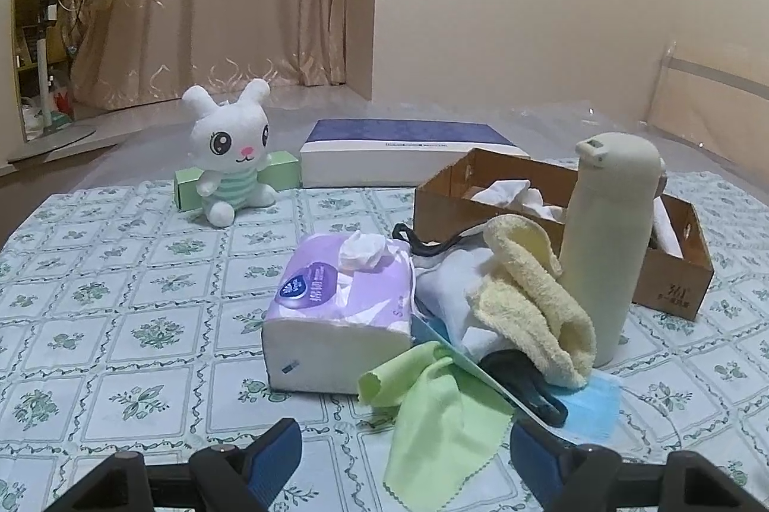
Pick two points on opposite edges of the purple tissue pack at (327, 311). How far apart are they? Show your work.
Real size ≈ 9.4 cm
Edges: (267, 309), (412, 314)
Apparent size = sqrt((412 - 267)^2 + (314 - 309)^2) = 145 px
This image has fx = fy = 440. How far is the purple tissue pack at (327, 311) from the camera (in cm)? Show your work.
Distance from the camera = focal length * real size / apparent size = 440 * 9.4 / 145 = 28.5 cm
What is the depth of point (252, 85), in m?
0.502
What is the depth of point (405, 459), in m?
0.253
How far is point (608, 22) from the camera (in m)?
1.307
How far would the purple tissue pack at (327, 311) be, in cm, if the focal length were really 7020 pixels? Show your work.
Distance from the camera = focal length * real size / apparent size = 7020 * 9.4 / 145 = 455.1 cm
